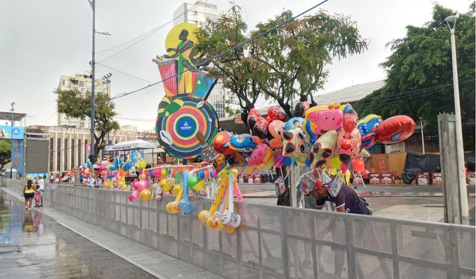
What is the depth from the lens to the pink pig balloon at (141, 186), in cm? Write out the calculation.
Edge pixels: (134, 185), (148, 185)
Real size parallel to the image plane ≈ 33.4 cm
Size in pixels = 148 − 134 = 14 px
Focal length ≈ 380 px
Distance from the camera = focal length × real size / size in pixels = 380 × 33.4 / 14 = 906.6 cm
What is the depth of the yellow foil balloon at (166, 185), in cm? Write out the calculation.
Edge pixels: (163, 179), (170, 190)
Real size parallel to the image plane ≈ 27.5 cm
Size in pixels = √((170 − 163)² + (190 − 179)²) = 13 px
Distance from the camera = focal length × real size / size in pixels = 380 × 27.5 / 13 = 803.8 cm
